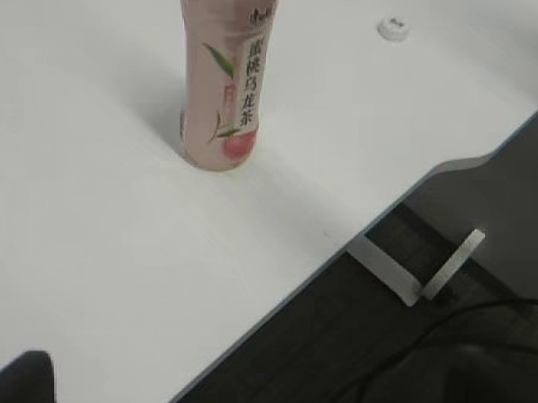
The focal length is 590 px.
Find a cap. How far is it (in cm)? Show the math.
Pixel: (394, 30)
Endpoints: (377, 30), (408, 30)
Apparent size = 408 - 377 = 31 px
Physical size ≈ 2.5 cm
Distance from the camera = focal length × physical size / apparent size = 590 × 2.5 / 31 = 47.6 cm
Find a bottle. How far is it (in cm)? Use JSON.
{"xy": [228, 70], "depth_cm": 32.2}
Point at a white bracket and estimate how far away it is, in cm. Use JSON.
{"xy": [454, 262], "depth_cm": 107.0}
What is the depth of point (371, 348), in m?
1.035
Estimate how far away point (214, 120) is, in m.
0.354
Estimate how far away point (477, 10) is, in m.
0.525
